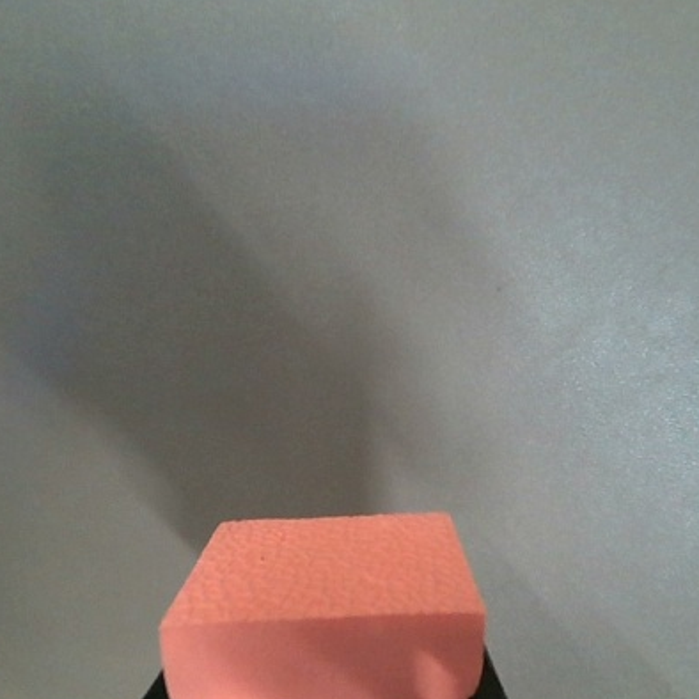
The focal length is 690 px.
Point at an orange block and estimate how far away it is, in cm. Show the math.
Location: (325, 639)
Edge pixels: (165, 675), (479, 675)
Size in pixels = 479 - 165 = 314 px
Actual size ≈ 5.8 cm
Depth = focal length · actual size / size in pixels = 690 · 5.8 / 314 = 12.7 cm
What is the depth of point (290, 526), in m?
0.165
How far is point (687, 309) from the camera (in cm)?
21.2
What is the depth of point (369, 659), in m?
0.127
